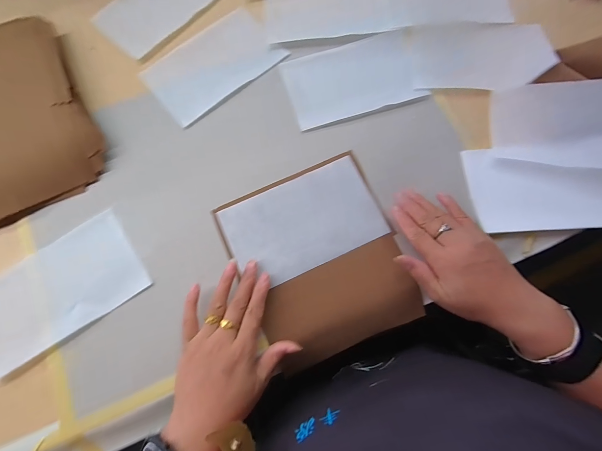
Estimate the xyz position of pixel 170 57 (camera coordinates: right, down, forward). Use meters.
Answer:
(-0.181, -0.234, 0.408)

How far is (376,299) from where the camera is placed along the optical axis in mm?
338

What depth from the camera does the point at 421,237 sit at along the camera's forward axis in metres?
0.311

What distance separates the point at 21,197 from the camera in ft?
1.119

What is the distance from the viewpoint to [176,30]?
1.382ft

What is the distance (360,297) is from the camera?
34.4 cm

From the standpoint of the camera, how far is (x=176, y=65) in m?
0.405

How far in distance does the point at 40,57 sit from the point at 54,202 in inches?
7.59

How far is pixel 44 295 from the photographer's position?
0.328 m

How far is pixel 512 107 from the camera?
399 mm

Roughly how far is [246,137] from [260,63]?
0.102m

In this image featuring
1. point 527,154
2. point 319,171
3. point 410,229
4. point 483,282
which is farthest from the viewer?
point 527,154

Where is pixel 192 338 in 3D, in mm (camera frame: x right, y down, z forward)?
(-111, 115, 299)

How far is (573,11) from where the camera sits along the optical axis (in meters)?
0.432

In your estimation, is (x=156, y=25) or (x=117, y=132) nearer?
(x=117, y=132)

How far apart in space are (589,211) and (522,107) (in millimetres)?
155

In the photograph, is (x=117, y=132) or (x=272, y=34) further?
(x=272, y=34)

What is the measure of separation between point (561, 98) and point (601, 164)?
0.315ft

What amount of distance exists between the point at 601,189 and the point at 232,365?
1.493ft

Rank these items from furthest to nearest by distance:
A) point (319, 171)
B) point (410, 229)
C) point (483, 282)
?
point (319, 171) > point (410, 229) > point (483, 282)

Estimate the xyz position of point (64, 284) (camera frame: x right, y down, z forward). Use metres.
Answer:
(-0.269, 0.067, 0.333)

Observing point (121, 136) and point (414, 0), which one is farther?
point (414, 0)

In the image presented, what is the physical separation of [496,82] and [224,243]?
0.416m
